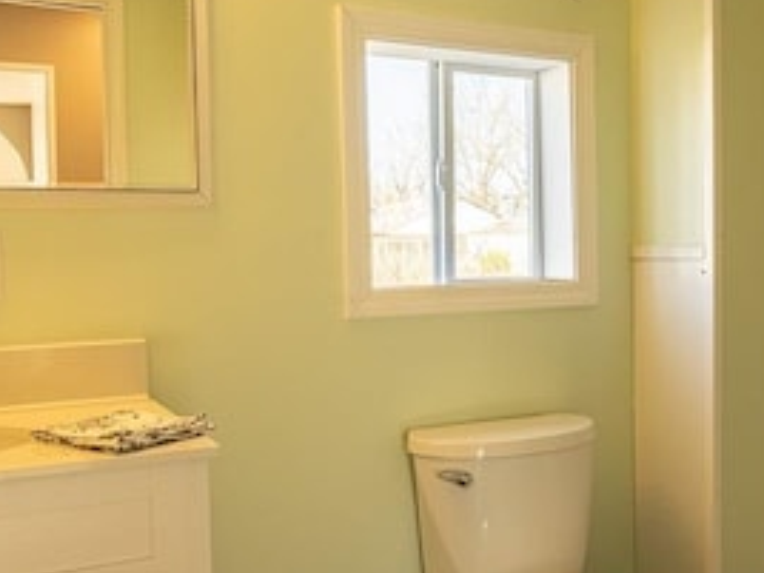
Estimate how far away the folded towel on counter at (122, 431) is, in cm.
129.0
